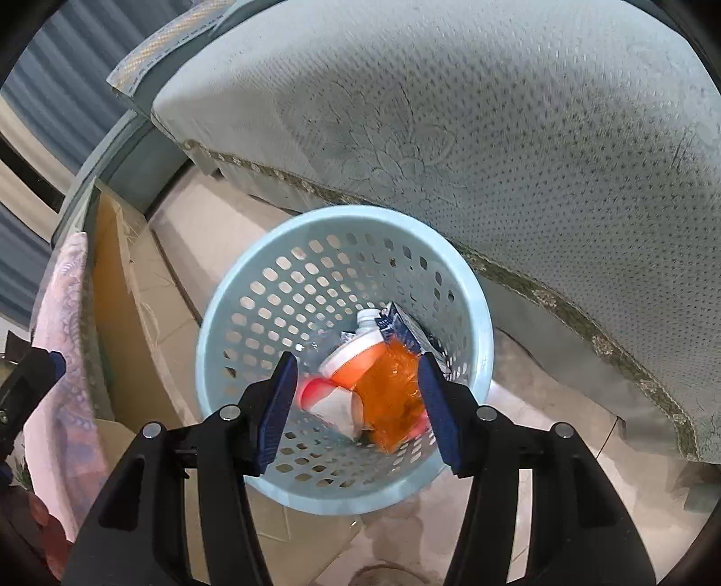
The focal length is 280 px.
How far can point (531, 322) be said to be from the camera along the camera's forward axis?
278 millimetres

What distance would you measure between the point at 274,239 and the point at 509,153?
0.229 metres

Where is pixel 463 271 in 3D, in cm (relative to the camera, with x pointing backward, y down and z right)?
(-20.0, -1.6, 7.8)

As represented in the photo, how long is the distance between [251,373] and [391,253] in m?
0.205

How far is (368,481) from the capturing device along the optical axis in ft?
0.599

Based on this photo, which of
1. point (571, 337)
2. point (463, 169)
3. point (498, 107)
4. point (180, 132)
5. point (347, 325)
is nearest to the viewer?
point (498, 107)

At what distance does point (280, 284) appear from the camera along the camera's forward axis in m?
0.314

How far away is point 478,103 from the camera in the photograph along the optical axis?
111 mm

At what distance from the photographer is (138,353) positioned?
26.3 centimetres

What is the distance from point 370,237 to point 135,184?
1.204 metres

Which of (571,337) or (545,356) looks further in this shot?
(545,356)

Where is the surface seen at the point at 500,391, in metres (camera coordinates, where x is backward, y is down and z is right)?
(-0.354, 0.145, 0.206)

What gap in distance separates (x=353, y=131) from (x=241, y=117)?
192 mm

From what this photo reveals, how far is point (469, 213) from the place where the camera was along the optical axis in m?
0.205

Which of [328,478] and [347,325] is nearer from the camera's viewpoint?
[328,478]

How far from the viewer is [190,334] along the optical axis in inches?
17.09

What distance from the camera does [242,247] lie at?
0.661m
